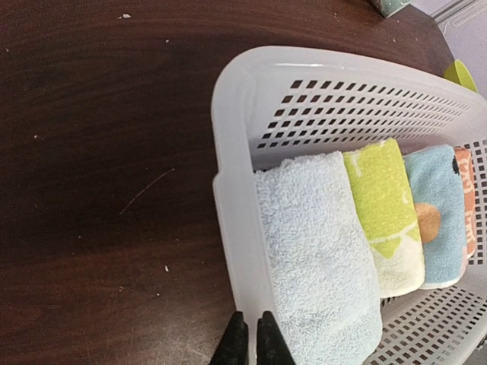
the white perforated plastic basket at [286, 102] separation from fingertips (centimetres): 12
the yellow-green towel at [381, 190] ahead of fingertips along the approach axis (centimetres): 11
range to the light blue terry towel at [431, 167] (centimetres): 21
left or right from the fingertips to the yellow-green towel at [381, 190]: right
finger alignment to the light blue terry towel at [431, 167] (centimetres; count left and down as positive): [-18, -2]
